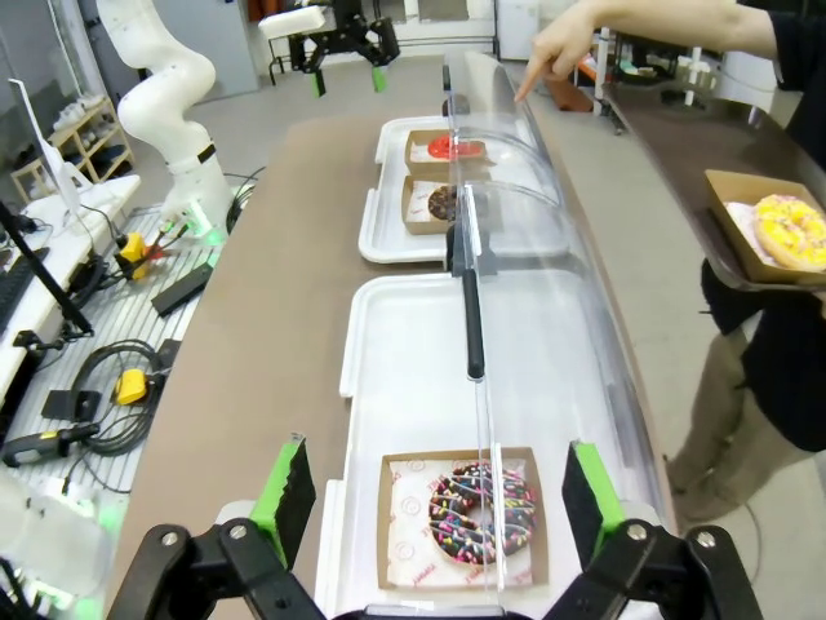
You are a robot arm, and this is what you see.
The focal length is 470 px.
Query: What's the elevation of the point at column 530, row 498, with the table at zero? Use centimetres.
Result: 2.5
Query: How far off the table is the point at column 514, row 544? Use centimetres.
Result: 2.7
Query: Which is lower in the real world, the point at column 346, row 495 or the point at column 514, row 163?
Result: point at column 346, row 495
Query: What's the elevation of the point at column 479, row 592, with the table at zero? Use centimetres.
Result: 0.0
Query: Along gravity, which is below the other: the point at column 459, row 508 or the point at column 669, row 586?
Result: point at column 459, row 508
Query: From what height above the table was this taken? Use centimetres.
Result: 43.0
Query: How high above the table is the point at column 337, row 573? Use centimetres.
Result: 1.9
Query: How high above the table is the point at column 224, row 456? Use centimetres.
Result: 0.0
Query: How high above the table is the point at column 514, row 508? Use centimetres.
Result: 3.2
